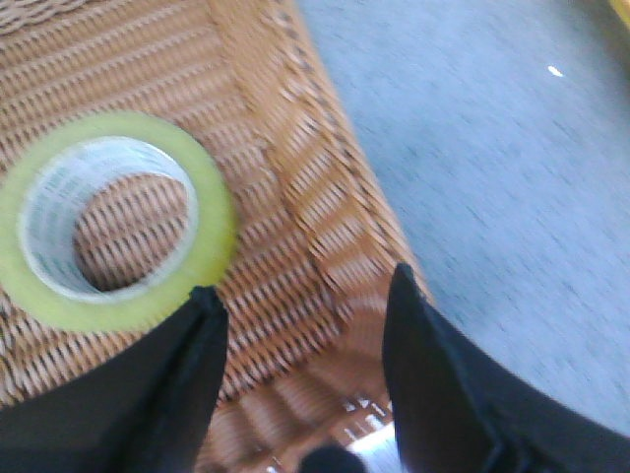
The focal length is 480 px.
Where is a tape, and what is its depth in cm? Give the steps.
Location: (123, 296)
Opposite edges: (117, 112), (117, 330)
Span in pixels = 330 − 112 = 218 px
Actual span ≈ 10.9 cm
Depth = focal length × actual span / span in pixels = 480 × 10.9 / 218 = 24.0 cm
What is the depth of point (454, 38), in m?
0.337
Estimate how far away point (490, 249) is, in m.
0.302
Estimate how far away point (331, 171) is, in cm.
24.9
